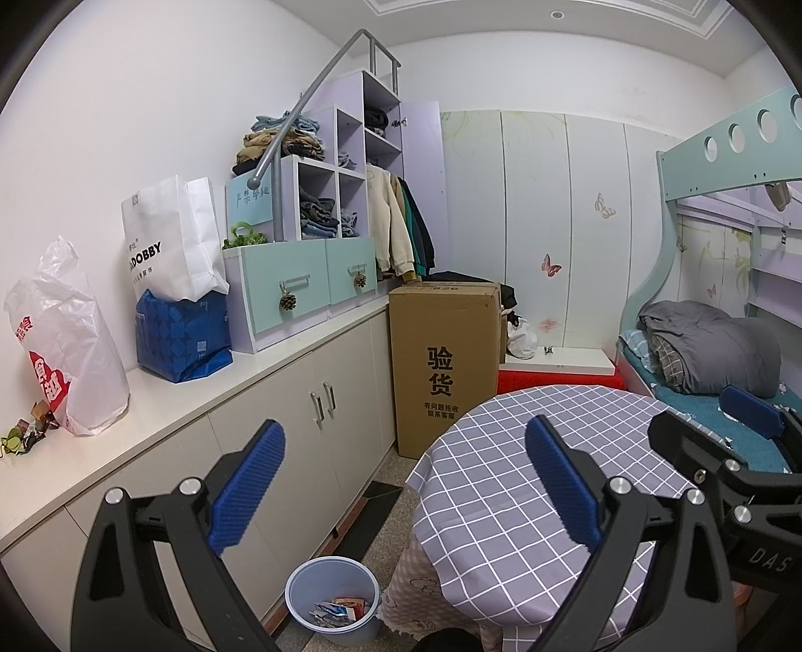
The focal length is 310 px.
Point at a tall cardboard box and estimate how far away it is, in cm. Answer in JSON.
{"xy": [444, 327], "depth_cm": 122.5}
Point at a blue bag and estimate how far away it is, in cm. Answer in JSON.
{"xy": [182, 338], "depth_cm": 59.6}
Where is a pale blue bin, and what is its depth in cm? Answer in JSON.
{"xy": [324, 578], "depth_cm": 66.7}
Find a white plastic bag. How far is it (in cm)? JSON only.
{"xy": [168, 220], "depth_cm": 53.8}
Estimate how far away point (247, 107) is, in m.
0.901
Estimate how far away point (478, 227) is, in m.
1.721
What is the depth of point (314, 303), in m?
1.003
